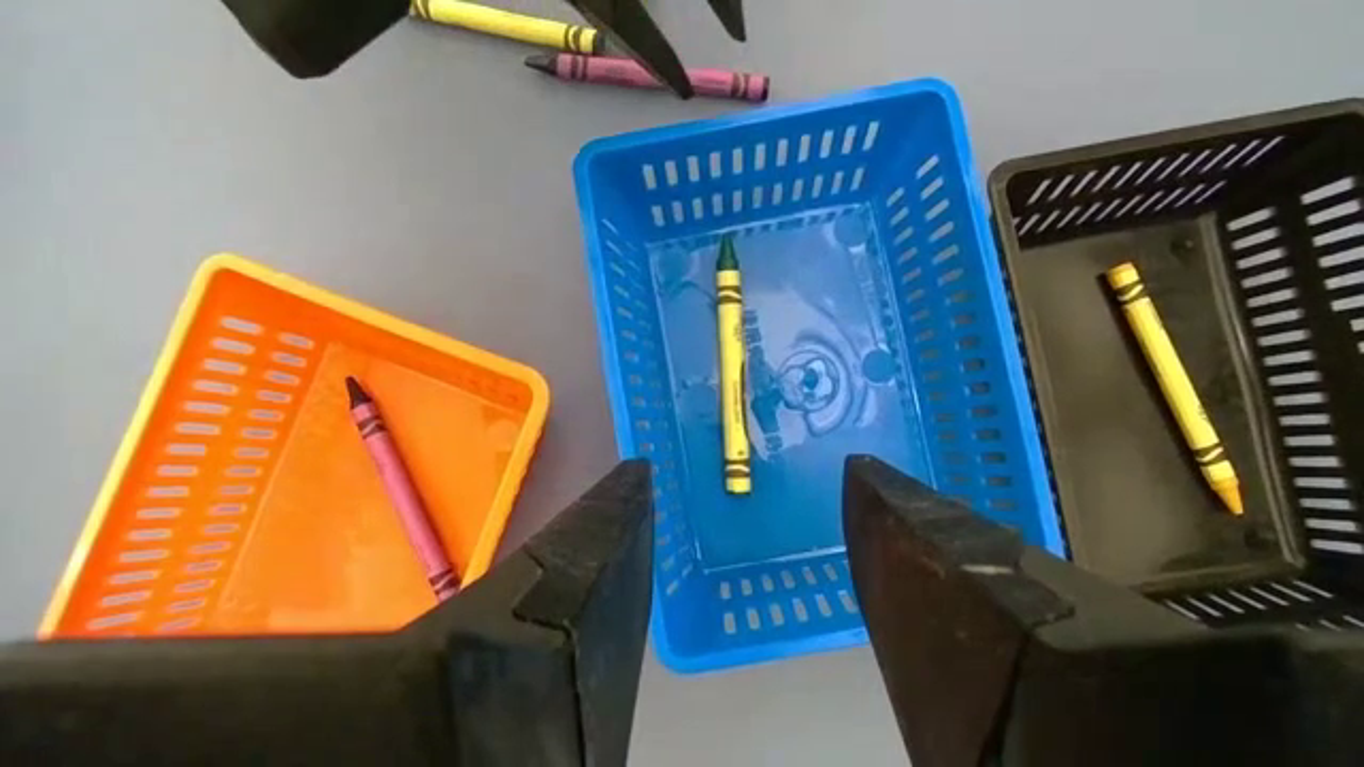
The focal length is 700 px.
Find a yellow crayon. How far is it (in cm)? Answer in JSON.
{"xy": [1124, 280], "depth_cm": 23.8}
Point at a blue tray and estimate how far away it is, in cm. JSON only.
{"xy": [832, 180], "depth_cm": 23.6}
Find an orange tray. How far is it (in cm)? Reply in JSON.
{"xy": [244, 542], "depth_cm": 25.0}
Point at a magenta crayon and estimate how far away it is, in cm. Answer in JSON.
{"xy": [399, 488], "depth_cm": 24.3}
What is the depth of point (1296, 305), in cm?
22.3
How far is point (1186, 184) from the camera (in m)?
0.221
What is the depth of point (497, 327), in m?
0.257
